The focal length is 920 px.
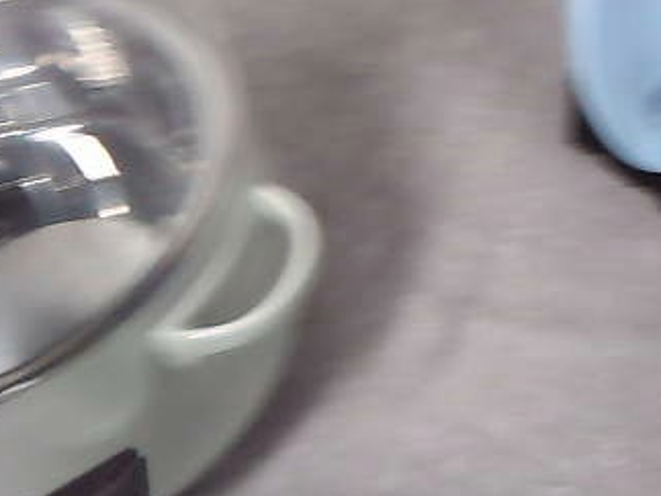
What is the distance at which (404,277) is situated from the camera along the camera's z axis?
46.8 centimetres

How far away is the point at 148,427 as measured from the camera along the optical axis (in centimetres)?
34.9

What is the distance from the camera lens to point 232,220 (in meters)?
0.345

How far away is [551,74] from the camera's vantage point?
53.7 cm

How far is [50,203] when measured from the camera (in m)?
0.487

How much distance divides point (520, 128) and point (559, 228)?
7.4 cm

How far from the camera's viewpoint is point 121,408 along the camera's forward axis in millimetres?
334

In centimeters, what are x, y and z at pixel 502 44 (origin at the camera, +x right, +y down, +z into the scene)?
(10.5, -12.4, 55.8)

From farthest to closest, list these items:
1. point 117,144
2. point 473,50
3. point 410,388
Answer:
point 473,50, point 117,144, point 410,388

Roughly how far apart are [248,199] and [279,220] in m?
0.014

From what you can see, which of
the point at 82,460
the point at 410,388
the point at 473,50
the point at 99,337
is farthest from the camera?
the point at 473,50

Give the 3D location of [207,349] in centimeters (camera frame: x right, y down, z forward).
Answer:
(-4.2, 3.5, 32.7)

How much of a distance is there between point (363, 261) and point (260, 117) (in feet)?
0.407

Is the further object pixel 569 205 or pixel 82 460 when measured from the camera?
pixel 569 205

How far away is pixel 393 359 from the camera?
0.442 m

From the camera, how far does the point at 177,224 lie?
1.103 ft

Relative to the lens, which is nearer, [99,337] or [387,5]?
[99,337]

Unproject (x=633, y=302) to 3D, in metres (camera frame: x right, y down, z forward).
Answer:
(0.147, 0.026, 0.439)

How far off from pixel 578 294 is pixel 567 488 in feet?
0.329

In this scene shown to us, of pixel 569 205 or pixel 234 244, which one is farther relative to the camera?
pixel 569 205

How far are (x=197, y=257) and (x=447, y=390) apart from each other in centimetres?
15.3

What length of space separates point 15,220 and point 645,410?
0.325m

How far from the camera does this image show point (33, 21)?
1.420ft
